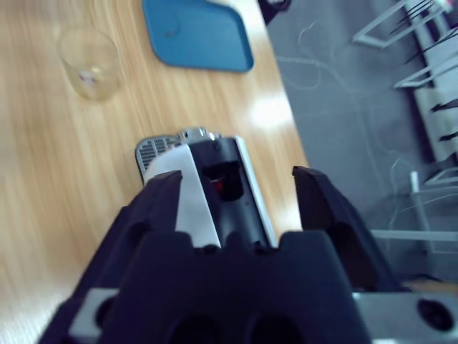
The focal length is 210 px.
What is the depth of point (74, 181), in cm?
31.8
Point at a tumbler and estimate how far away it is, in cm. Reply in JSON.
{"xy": [89, 64], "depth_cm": 35.1}
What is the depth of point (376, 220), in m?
2.001
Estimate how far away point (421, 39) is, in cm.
282.8
